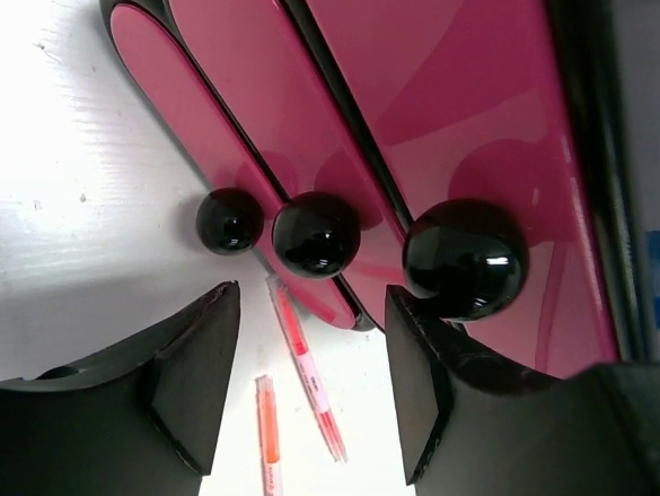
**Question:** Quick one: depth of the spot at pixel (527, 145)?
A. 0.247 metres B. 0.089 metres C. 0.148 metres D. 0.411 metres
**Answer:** B

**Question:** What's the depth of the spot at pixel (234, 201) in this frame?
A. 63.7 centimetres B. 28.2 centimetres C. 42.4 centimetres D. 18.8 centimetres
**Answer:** D

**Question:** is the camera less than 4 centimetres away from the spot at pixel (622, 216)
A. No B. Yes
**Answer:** A

